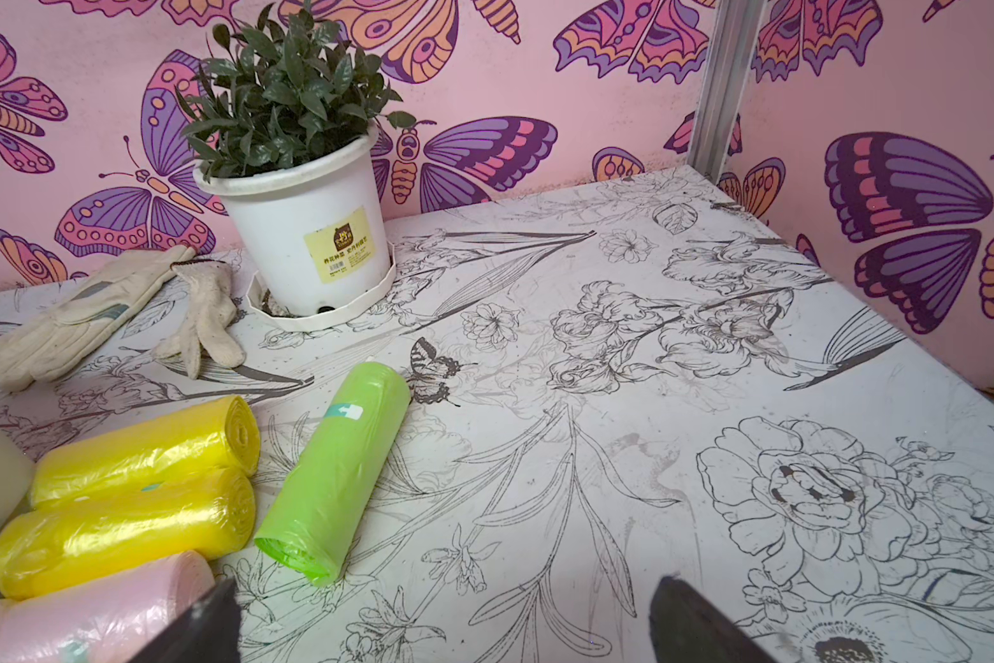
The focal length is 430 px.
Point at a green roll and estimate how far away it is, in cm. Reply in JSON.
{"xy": [306, 533], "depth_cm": 22.8}
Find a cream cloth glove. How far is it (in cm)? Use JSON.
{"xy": [38, 352], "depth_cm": 45.7}
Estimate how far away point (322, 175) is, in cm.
34.4
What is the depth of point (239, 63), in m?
0.32
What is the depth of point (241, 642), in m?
0.24
